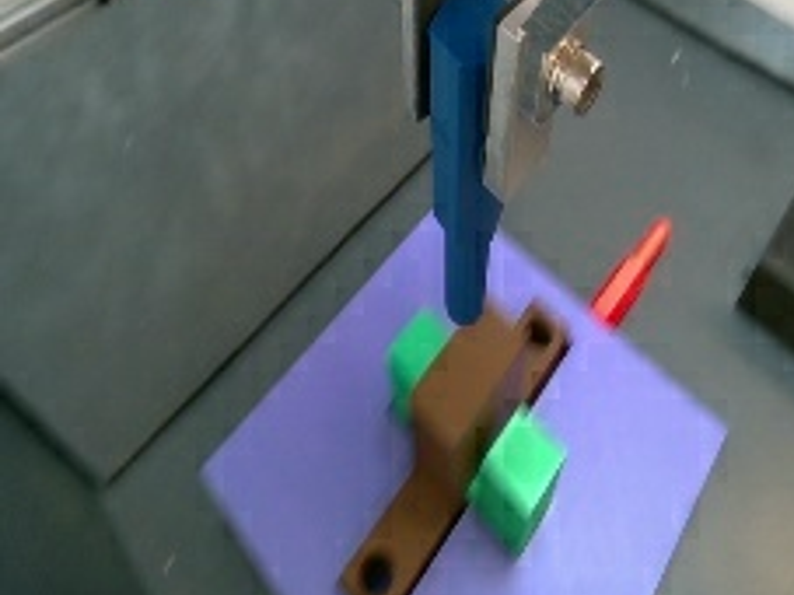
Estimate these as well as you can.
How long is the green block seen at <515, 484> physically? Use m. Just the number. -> 0.057
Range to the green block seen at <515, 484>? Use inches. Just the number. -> 10.6
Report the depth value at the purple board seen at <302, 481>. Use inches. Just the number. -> 12.9
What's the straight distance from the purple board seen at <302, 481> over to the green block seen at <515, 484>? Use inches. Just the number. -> 5.3
